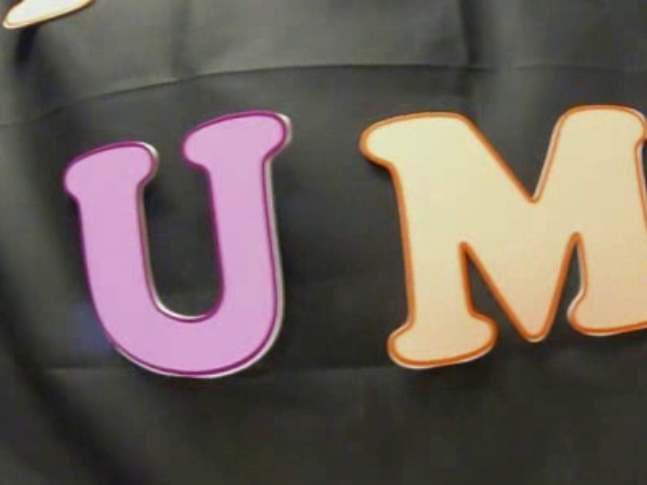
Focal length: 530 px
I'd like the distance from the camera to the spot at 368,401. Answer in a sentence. Relative to the camera, the spot at 368,401 sits at a depth of 21.9in.
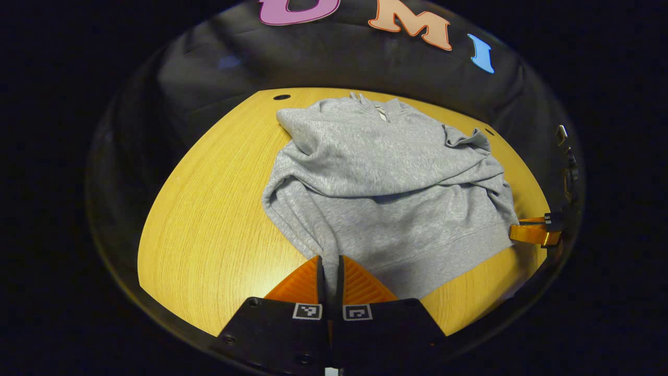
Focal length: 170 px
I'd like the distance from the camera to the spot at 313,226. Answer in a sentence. Relative to the camera, the spot at 313,226 sits at a depth of 6.0in.
